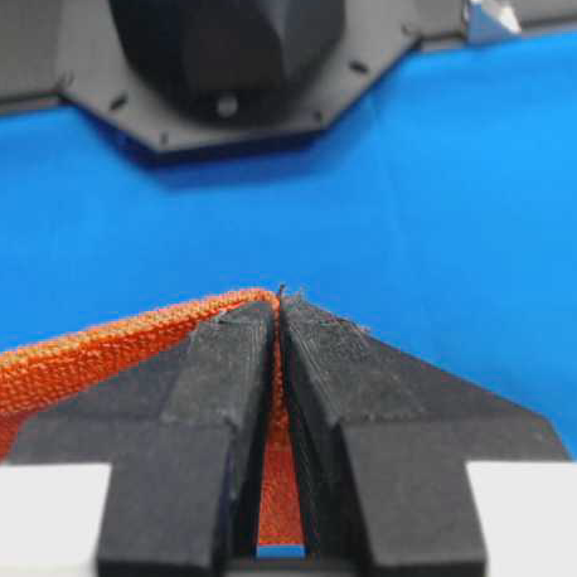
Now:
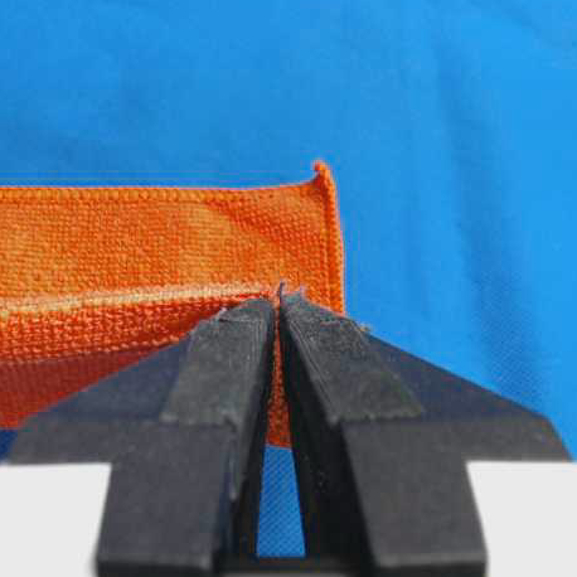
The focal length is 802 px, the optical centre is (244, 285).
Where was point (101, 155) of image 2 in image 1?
out of view
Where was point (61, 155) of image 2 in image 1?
out of view
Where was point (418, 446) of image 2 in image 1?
on the gripper
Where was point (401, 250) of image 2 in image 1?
out of view
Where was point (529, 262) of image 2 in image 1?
out of view
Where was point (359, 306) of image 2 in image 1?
out of view
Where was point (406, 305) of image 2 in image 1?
out of view
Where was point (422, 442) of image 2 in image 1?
on the gripper
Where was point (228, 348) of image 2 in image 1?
on the gripper
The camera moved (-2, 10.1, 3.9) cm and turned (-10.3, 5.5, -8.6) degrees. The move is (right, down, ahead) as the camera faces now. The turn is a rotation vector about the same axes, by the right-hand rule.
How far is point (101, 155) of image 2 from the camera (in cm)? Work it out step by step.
Same point in image 1: out of view, so can't triangulate
Depth ≈ 26.5 cm
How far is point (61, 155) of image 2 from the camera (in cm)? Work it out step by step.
Same point in image 1: out of view, so can't triangulate
Depth ≈ 26.4 cm
